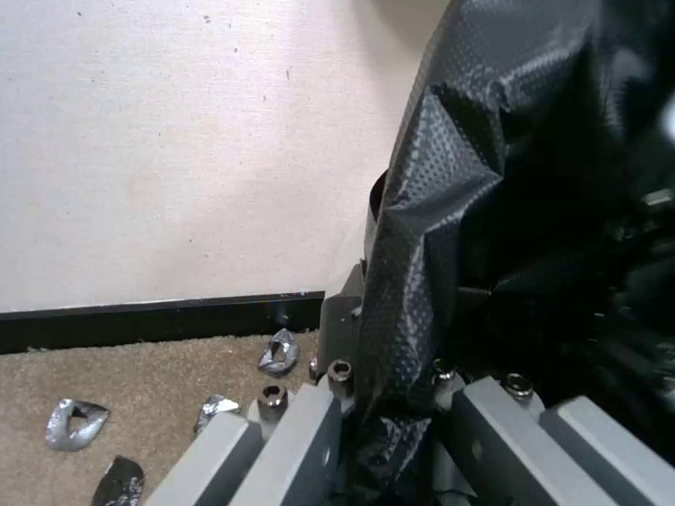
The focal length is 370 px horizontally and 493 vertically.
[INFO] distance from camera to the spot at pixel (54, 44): 35.4 centimetres
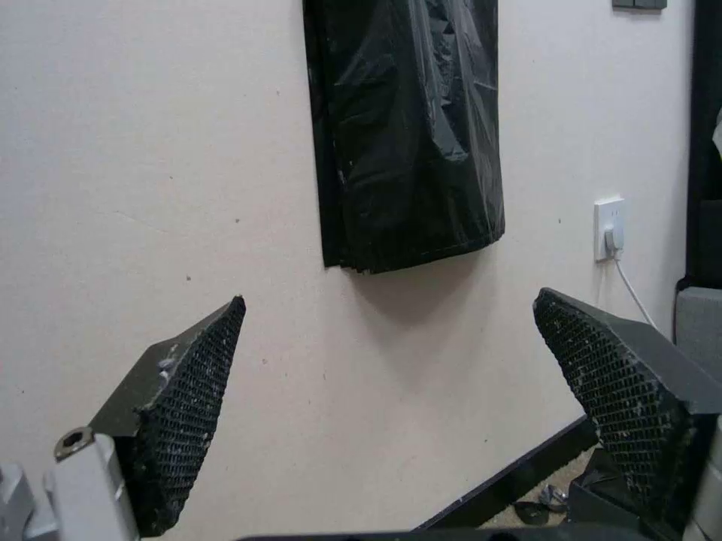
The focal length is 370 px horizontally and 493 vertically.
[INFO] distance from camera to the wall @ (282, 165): 46.1 centimetres
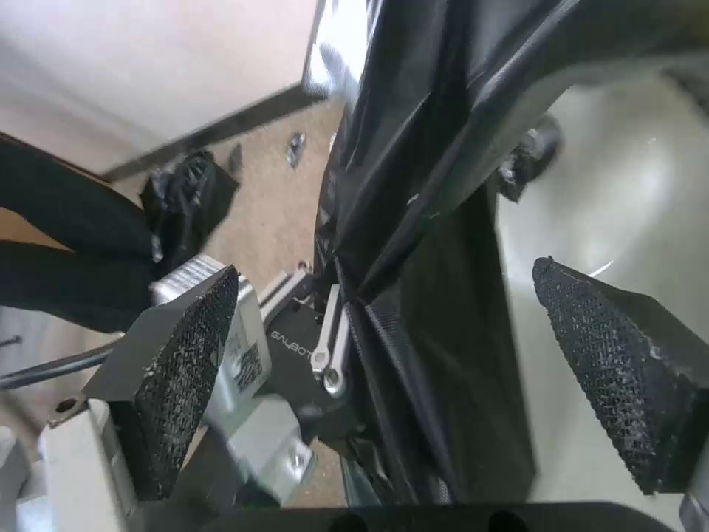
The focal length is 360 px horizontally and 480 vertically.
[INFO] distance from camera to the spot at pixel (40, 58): 49.7 centimetres
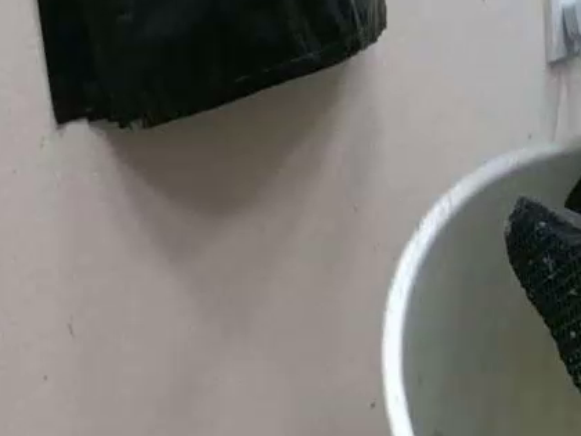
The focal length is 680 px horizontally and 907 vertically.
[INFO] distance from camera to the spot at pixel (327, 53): 48.2 centimetres
